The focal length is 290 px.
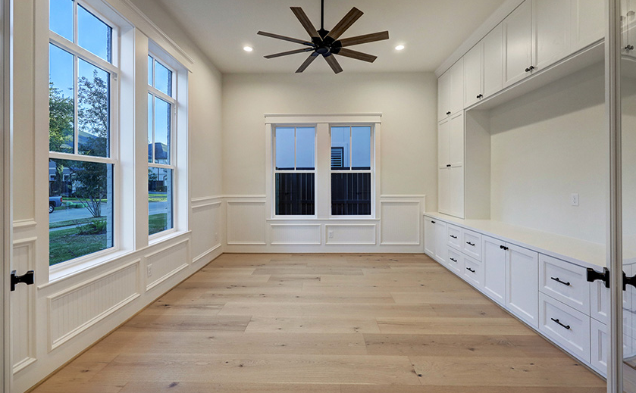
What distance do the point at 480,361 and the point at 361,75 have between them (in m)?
4.29

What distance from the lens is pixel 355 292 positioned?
124 inches

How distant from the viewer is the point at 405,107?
4.85 m

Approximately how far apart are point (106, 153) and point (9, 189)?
171 centimetres

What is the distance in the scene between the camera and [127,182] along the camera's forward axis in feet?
8.42

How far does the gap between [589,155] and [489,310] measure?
159 centimetres

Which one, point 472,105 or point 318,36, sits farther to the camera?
point 472,105

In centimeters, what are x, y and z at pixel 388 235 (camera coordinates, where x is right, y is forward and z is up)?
(120, 490, -67)

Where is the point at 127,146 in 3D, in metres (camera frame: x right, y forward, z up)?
(-1.69, 2.56, 0.44)

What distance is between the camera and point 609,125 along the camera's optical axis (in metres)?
1.04

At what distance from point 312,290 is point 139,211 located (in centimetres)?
191

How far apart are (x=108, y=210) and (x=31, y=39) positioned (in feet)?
4.32

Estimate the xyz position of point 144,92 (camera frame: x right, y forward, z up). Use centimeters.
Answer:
(-165, 274, 99)

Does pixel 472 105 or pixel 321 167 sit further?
pixel 321 167

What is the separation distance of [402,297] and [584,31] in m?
2.63

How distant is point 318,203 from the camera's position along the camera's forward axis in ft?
16.3

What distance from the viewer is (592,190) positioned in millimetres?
2419

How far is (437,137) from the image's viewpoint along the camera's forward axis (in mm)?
4827

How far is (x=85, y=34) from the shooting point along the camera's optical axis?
2205 millimetres

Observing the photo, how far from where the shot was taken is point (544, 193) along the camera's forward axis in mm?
2956

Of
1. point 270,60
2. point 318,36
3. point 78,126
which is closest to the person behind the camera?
point 78,126

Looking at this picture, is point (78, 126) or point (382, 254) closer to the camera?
point (78, 126)

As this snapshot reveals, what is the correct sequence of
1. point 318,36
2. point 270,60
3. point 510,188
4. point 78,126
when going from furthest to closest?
1. point 270,60
2. point 510,188
3. point 318,36
4. point 78,126
